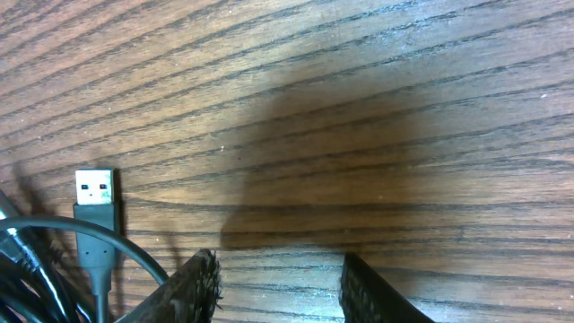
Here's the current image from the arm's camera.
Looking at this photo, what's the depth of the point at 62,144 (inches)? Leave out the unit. 4.6
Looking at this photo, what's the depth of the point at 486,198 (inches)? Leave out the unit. 3.3
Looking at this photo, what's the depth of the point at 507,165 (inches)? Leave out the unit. 3.2
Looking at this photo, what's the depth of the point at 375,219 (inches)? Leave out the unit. 3.6
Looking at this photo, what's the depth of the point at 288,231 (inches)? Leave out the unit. 3.9
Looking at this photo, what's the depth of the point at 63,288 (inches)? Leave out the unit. 4.7
